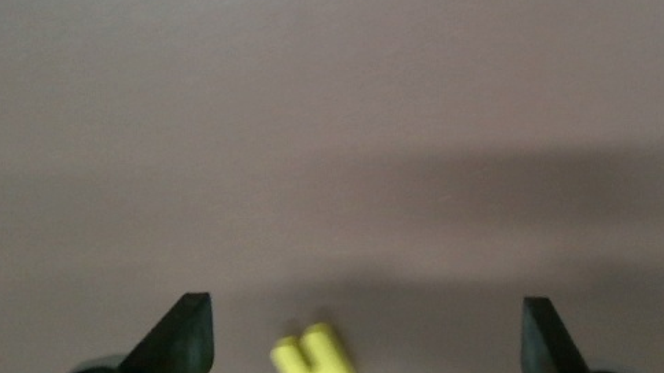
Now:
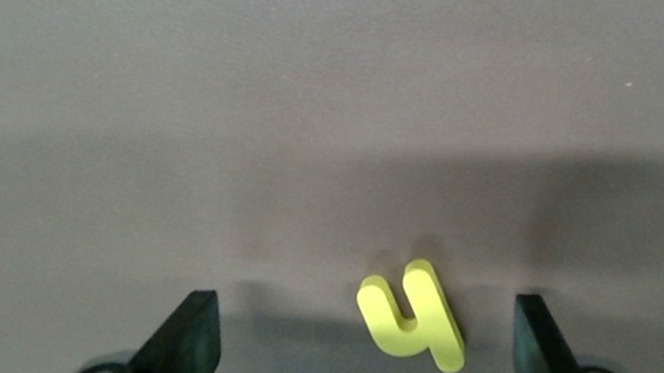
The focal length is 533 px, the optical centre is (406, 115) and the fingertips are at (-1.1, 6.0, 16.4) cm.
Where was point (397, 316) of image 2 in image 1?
[302, 364]
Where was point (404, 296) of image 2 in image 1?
[307, 351]
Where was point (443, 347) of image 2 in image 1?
out of view
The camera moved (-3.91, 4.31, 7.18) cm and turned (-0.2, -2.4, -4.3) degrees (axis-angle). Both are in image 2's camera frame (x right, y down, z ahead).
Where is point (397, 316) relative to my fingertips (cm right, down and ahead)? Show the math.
In image 1: (302, 364)
Lens distortion: small
With the camera's turn undone = (302, 364) rotated by (0.2, 2.4, 4.3) degrees = (307, 352)
Disparity in x = 307 - 397 = -90 px
Pixels from centre = 307 - 406 = -99 px
Depth = (focal length * move right - pixels from centre * move ahead) / disparity = (533 * (-3.91) - (-99) * 7.18) / (-90) = (-2084.03 - (-710.82)) / (-90) = -1373.21 / (-90) = 15.3 cm
Right of the camera = (x - centre x) * depth / focal length = (397 - 406) * 15.3 / 533 = -0.3 cm
Down from the camera = (y - centre y) * depth / focal length = (316 - 115) * 15.3 / 533 = 5.8 cm
Offset = (right, down, depth) - fingertips = (-0.3, 5.8, 15.3) - (-1.1, 6.0, 16.4) = (0.8, -0.2, -1.1) cm
Is that point where the fingertips would close? yes
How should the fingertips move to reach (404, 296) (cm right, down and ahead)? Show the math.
In image 1: (307, 351)
Lens distortion: small
With the camera's turn undone = (307, 351) rotated by (0.2, 2.4, 4.3) degrees = (313, 340)
Disparity in x = 313 - 404 = -91 px
Pixels from centre = 313 - 406 = -93 px
Depth = (focal length * move right - pixels from centre * move ahead) / disparity = (533 * (-3.91) - (-93) * 7.18) / (-91) = (-2084.03 - (-667.74)) / (-91) = -1416.29 / (-91) = 15.6 cm
Right of the camera = (x - centre x) * depth / focal length = (404 - 406) * 15.6 / 533 = -0.1 cm
Down from the camera = (y - centre y) * depth / focal length = (296 - 115) * 15.6 / 533 = 5.3 cm
Offset = (right, down, depth) - fingertips = (-0.1, 5.3, 15.6) - (-1.1, 6.0, 16.4) = (1.0, -0.7, -0.8) cm
Is that point where the fingertips would close? yes
